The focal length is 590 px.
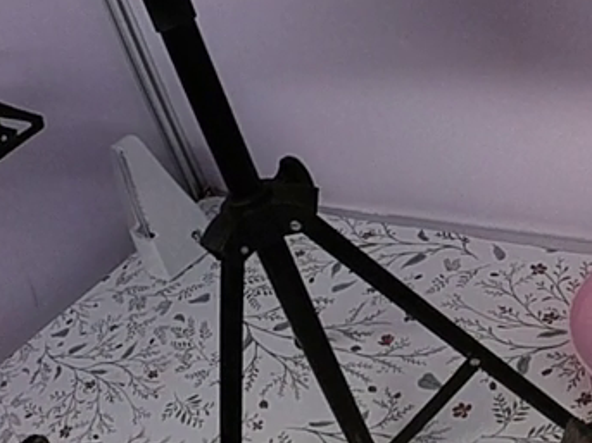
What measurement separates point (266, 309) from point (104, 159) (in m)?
0.44

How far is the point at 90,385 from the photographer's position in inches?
26.93

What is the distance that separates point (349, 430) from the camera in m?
0.42

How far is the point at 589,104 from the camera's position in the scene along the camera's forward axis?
520 mm

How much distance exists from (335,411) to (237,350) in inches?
4.83

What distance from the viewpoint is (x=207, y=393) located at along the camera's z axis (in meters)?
0.61

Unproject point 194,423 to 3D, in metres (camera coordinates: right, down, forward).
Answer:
(-0.105, 0.210, 0.581)

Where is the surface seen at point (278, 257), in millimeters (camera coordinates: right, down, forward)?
(-10, 21, 336)

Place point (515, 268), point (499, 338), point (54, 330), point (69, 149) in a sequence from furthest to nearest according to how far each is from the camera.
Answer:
point (69, 149) > point (54, 330) > point (515, 268) > point (499, 338)

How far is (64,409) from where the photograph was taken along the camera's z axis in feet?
2.15

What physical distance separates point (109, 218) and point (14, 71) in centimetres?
29.9

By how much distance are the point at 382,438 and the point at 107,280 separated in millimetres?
553

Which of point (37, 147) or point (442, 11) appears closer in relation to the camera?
point (442, 11)

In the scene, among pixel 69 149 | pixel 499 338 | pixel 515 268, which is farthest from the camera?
pixel 69 149

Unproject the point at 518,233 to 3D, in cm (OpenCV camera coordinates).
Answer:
(25.9, 1.7, 65.4)

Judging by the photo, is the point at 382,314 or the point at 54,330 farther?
the point at 54,330

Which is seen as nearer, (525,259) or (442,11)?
(442,11)

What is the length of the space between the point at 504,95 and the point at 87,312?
0.64 metres

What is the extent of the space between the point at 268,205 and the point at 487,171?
1.361ft

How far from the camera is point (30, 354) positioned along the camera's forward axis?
0.78 meters

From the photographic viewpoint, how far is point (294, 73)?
760 millimetres

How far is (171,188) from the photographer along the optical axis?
81.5 cm

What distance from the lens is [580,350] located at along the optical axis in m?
0.46
